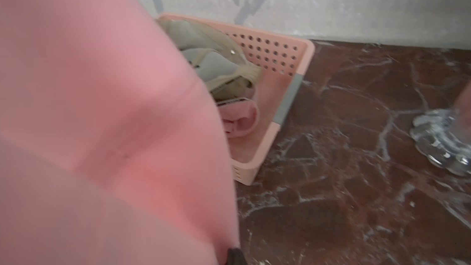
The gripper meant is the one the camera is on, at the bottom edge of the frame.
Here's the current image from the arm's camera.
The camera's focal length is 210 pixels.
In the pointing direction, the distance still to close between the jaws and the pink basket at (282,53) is 297mm.
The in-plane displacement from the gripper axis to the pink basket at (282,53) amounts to 100mm right and 48mm up.
